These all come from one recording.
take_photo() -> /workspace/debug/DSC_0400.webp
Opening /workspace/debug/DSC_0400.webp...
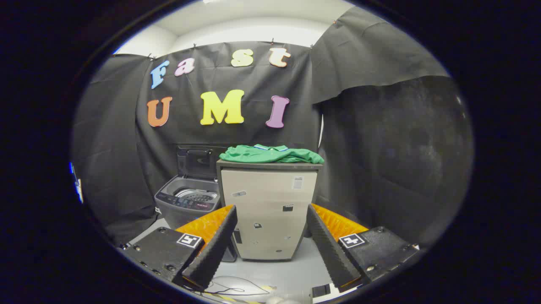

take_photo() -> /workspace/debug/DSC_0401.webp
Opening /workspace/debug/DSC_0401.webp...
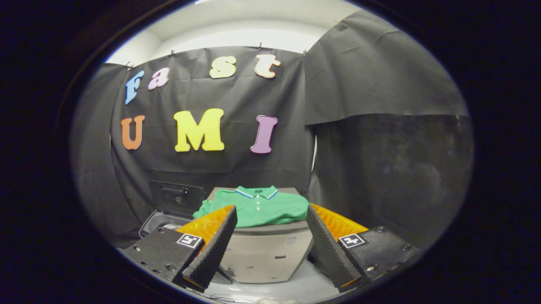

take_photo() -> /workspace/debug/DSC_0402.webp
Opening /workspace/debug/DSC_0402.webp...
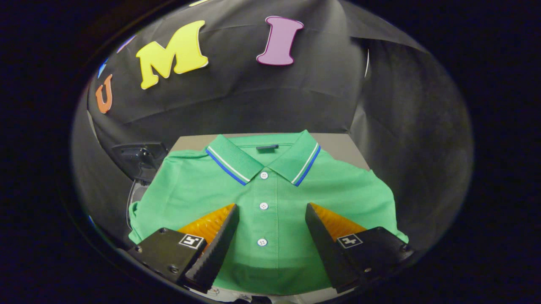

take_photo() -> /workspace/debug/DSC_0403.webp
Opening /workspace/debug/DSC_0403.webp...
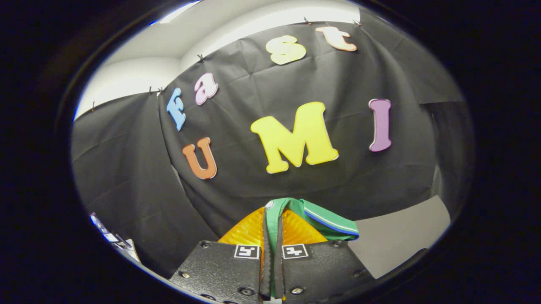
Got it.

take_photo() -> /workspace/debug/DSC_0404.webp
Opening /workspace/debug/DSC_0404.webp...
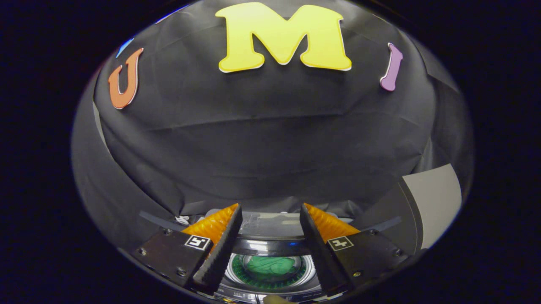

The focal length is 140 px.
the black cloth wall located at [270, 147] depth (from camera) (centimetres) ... 47.8
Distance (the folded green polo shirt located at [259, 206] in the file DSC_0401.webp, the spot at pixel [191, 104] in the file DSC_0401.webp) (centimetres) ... 83.7
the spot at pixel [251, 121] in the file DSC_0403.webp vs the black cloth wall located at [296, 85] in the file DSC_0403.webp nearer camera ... black cloth wall located at [296, 85] in the file DSC_0403.webp
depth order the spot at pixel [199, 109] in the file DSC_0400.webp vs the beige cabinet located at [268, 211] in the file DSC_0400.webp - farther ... spot at pixel [199, 109] in the file DSC_0400.webp
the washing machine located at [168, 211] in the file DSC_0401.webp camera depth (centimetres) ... 51.6
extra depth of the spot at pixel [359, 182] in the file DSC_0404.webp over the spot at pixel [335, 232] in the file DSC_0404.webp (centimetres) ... 57.8
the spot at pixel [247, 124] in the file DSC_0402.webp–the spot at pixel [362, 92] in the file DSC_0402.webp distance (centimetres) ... 54.9
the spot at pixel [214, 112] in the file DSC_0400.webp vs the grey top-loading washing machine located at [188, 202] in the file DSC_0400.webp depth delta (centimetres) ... 50.0
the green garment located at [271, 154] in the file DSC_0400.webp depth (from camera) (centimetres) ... 52.5
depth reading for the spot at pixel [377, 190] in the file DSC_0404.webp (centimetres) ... 69.3
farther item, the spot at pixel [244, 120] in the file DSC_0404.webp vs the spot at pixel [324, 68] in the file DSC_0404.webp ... spot at pixel [244, 120] in the file DSC_0404.webp
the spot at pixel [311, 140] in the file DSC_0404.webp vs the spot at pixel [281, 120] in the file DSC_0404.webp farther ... spot at pixel [311, 140] in the file DSC_0404.webp
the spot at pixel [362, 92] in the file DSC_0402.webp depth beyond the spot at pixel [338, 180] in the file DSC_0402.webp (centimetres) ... 28.2
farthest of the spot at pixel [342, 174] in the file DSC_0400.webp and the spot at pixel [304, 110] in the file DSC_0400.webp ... spot at pixel [304, 110] in the file DSC_0400.webp
